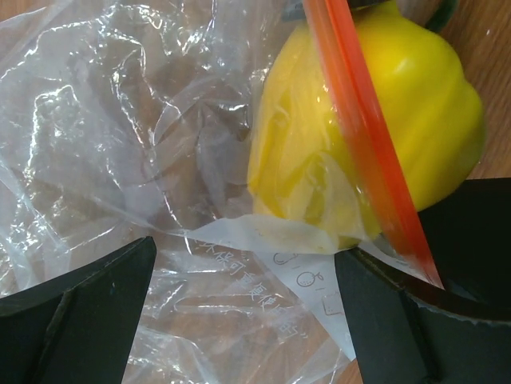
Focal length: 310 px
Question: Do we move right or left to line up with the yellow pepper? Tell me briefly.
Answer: Right for the yellow pepper.

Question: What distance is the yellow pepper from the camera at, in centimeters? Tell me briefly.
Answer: That's 10.1 centimeters.

